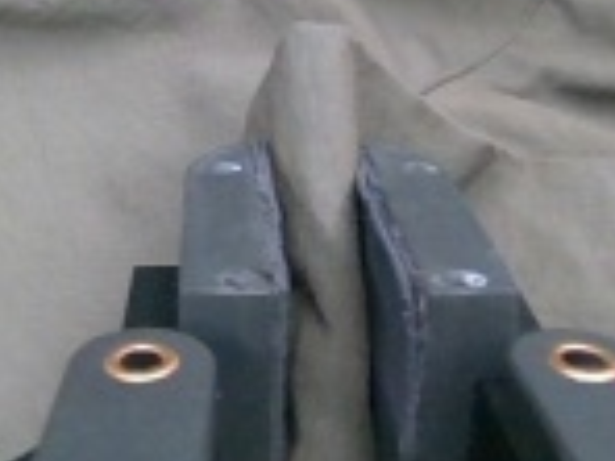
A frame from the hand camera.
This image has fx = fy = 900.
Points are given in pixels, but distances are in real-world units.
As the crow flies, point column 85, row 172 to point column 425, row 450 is 4in.
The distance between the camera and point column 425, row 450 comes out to 3in.
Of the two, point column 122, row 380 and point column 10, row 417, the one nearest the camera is point column 122, row 380.
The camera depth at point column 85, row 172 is 6in.
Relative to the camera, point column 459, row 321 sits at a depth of 3in.
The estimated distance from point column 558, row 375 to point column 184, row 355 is 1in.
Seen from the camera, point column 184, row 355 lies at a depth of 3in.
